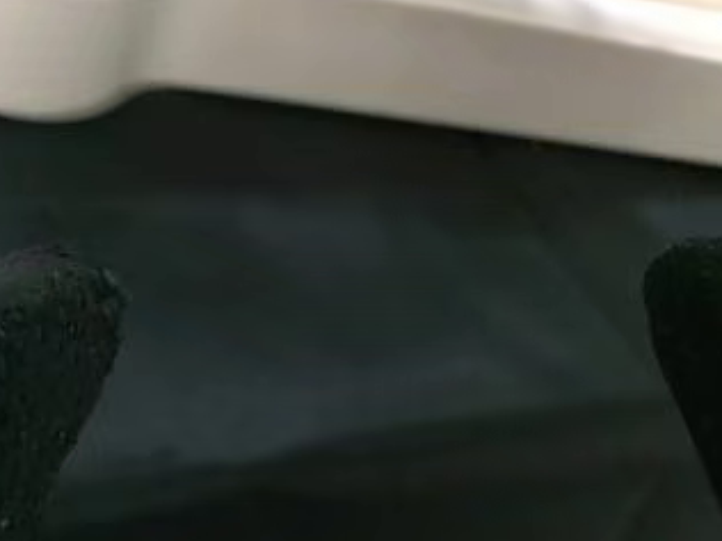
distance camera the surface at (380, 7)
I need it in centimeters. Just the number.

24.5

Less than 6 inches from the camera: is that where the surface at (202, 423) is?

no

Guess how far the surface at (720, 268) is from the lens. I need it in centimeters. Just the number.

9.4

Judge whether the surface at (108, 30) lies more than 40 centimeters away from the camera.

no

